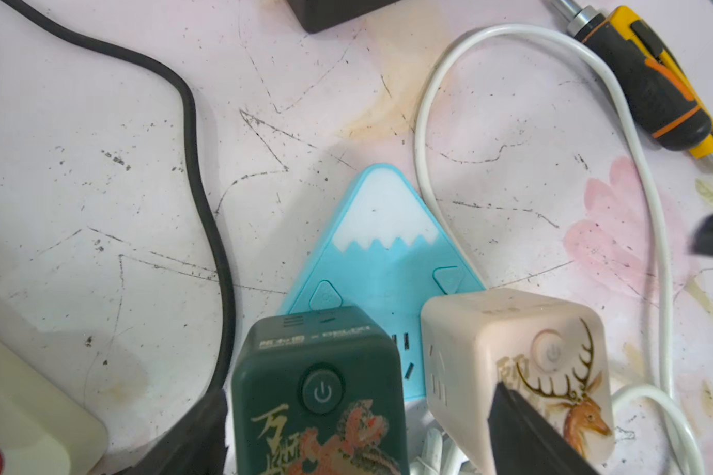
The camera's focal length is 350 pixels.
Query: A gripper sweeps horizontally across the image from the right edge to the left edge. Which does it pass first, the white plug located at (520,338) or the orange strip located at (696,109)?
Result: the orange strip
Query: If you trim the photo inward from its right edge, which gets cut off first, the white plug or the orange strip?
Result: the orange strip
